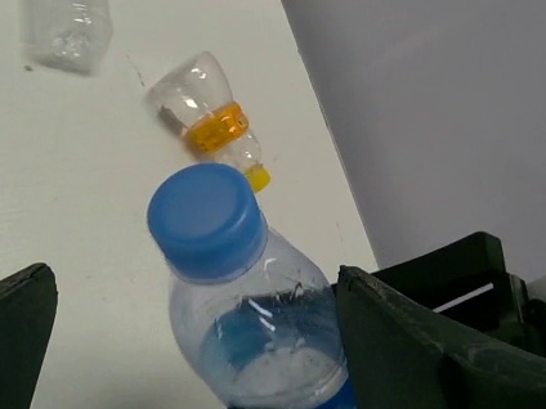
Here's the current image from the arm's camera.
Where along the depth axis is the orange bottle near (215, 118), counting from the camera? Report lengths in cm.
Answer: 47.6 centimetres.
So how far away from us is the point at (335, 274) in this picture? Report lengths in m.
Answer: 0.614 metres.
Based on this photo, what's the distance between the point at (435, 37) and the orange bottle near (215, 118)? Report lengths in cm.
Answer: 32.7 centimetres.
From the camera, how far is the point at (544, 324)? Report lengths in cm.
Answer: 21.2 centimetres.
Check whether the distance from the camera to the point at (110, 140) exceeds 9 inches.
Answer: Yes.
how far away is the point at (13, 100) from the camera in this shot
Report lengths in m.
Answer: 0.384 metres.
